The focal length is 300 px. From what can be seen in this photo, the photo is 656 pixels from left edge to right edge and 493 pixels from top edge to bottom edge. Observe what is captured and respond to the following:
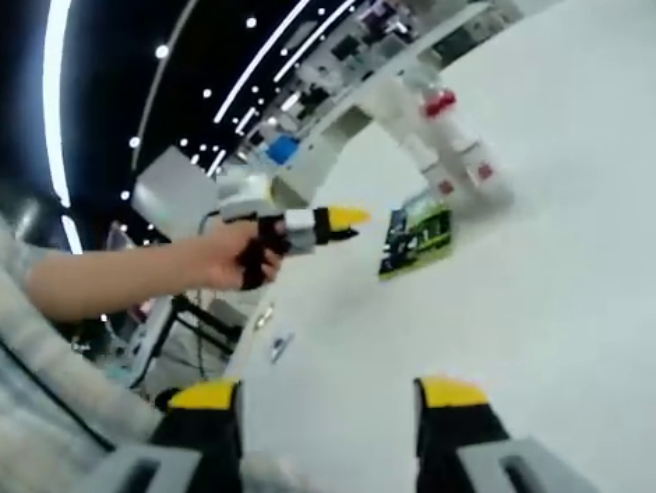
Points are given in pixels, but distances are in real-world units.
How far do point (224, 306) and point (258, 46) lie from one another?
15.064 ft

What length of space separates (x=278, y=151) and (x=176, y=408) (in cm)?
326.8

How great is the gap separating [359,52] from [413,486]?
5845 millimetres

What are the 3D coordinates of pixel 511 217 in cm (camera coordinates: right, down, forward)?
(18.7, -3.1, 25.5)

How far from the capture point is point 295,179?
3.11 meters

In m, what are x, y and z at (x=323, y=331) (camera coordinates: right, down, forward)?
(-0.007, 0.120, 0.399)

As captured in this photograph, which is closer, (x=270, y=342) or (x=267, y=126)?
(x=270, y=342)

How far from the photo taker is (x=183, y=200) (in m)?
4.33

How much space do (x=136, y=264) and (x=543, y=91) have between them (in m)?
0.62

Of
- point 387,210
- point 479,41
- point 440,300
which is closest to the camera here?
point 440,300

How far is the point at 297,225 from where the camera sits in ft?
1.12

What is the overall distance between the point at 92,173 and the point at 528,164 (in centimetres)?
452.1

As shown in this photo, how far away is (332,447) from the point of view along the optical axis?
238mm

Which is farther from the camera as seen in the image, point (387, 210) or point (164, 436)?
point (387, 210)

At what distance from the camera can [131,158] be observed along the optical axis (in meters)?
3.71

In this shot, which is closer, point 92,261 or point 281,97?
point 92,261

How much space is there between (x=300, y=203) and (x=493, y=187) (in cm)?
384.9

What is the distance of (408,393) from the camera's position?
22.4cm

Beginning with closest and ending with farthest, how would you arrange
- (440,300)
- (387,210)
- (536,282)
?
(536,282) < (440,300) < (387,210)

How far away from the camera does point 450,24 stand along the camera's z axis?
5.981 ft

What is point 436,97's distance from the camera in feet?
0.83

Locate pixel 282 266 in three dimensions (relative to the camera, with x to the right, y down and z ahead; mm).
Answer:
(-118, 51, 753)

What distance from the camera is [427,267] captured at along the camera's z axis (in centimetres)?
31.7
